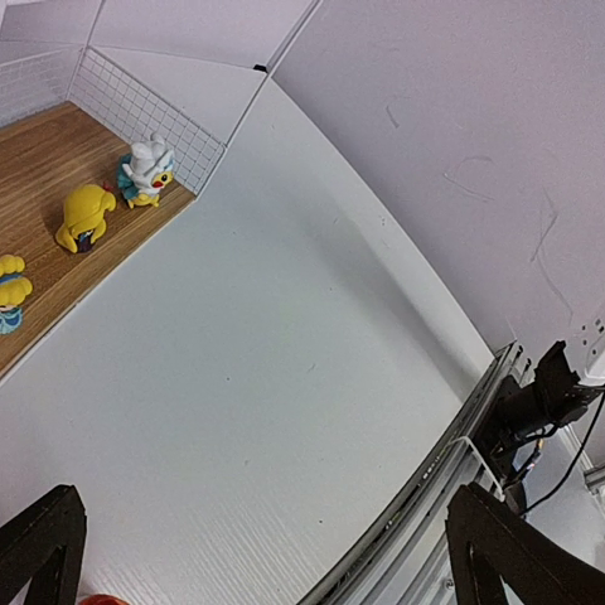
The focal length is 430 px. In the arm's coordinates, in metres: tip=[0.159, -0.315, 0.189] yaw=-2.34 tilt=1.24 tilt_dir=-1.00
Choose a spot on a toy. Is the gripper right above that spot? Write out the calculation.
Toy: at (87, 202)
Spot straight below the gripper: (96, 559)
Gap right in the picture ≈ -0.074 m
Gap up in the picture ≈ 0.216 m
Picture right, in the arm's axes = (cos(yaw), sin(yaw)) = (cos(-2.34), sin(-2.34)) = (-0.696, -0.718)
Picture up, in the arm's axes = (-sin(yaw), cos(yaw)) = (0.718, -0.696)
Move = gap right × picture right + gap up × picture up = -0.074 × (-0.696, -0.718) + 0.216 × (0.718, -0.696) = (0.207, -0.097) m
Goal = tip + move = (0.159, -0.315) + (0.207, -0.097) = (0.366, -0.412) m
Length of the move = √(0.207² + (-0.097)²) = 0.229 m
Lined up (within 0.02 m)? 0.229 ≥ 0.02, so no
